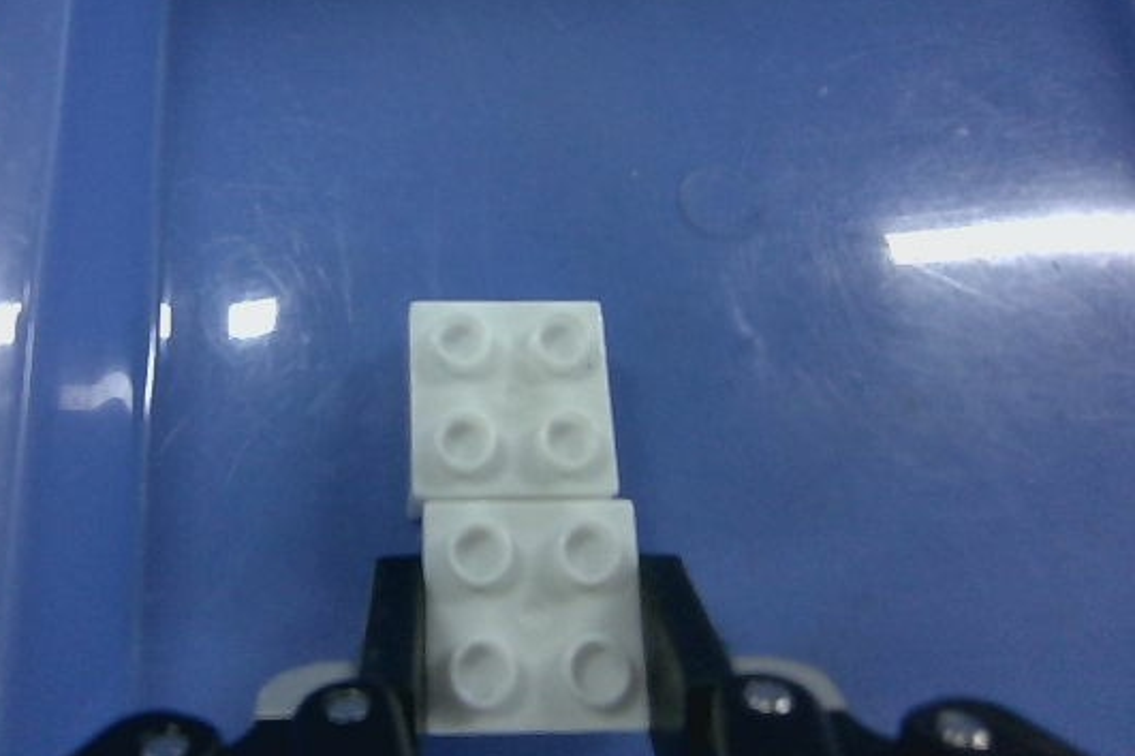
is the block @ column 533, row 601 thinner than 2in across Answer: Yes
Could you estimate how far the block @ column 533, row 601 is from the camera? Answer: About 0.140m
